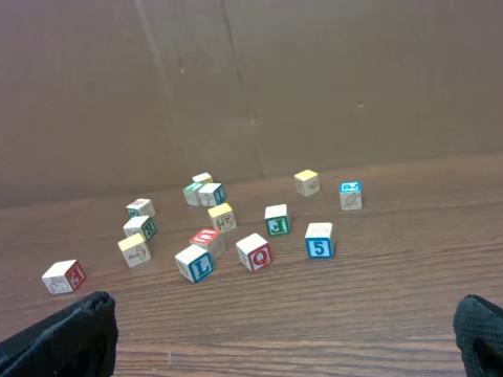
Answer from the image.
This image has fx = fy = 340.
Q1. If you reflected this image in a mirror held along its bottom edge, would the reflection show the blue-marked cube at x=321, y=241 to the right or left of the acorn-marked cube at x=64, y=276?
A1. Right.

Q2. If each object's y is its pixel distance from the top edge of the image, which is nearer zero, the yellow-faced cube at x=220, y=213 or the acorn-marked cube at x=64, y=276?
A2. The yellow-faced cube.

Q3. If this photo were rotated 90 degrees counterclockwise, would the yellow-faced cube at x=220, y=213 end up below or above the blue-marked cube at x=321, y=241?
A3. Below.

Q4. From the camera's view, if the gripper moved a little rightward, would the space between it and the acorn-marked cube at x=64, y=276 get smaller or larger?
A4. Larger.

